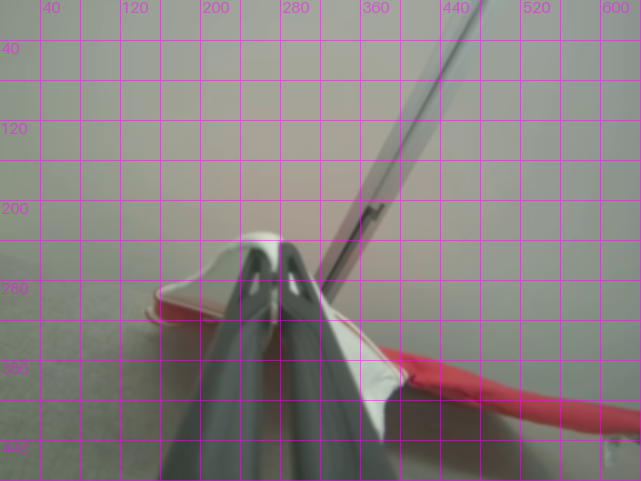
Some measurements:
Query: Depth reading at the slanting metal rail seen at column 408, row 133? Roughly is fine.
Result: Around 59 cm
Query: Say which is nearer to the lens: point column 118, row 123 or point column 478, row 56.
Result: Point column 118, row 123
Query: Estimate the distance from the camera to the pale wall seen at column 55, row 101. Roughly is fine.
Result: Around 45 cm
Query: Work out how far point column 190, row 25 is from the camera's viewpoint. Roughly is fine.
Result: Around 45 cm
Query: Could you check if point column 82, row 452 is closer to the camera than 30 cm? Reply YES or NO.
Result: YES
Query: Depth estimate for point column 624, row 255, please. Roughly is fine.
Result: Around 77 cm
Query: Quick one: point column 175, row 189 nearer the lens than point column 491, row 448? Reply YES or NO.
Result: NO
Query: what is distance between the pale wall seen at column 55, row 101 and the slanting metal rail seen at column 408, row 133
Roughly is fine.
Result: Around 59 cm
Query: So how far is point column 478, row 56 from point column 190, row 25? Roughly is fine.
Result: Around 47 cm
